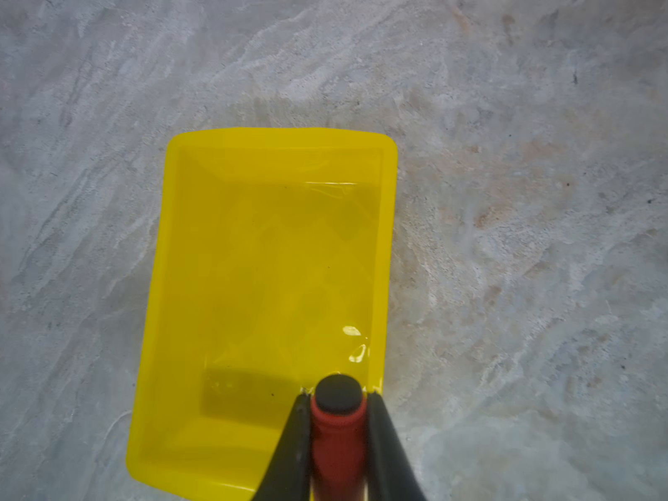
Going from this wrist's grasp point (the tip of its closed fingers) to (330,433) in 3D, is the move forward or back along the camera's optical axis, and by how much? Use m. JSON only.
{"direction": "back", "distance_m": 0.026}

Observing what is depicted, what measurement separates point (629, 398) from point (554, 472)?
8.2 centimetres

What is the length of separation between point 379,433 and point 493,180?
0.829 ft

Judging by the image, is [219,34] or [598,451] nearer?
[598,451]

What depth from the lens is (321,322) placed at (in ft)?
0.860

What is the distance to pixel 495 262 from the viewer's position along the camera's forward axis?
247mm

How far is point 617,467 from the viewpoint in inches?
8.62

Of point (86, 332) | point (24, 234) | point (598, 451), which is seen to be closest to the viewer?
point (598, 451)

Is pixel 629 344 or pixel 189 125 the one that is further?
pixel 189 125

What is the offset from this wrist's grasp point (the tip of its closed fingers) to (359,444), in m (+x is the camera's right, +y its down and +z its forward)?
(0.005, -0.006, -0.026)

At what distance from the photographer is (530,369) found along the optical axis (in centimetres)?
23.5

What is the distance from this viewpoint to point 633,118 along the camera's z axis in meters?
0.241

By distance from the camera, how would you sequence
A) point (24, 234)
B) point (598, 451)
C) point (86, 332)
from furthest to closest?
point (24, 234)
point (86, 332)
point (598, 451)

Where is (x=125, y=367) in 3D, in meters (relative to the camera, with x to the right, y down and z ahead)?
(-0.213, 0.112, 0.295)

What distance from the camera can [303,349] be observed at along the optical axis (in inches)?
10.34

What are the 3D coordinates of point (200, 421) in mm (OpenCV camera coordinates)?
(-122, 147, 263)

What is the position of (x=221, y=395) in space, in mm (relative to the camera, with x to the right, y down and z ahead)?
(-106, 128, 270)

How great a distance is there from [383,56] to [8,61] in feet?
1.540

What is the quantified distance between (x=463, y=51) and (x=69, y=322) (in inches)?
19.14

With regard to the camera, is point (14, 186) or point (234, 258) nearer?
point (234, 258)

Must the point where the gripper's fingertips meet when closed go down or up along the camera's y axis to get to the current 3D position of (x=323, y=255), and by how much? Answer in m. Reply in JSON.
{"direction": "up", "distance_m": 0.045}

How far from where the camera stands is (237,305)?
27.7 cm

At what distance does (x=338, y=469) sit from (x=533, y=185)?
27.5cm

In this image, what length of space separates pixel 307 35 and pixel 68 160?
0.305 m

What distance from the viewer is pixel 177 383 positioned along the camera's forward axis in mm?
237

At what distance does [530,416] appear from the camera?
232mm

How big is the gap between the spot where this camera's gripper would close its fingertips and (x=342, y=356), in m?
0.166
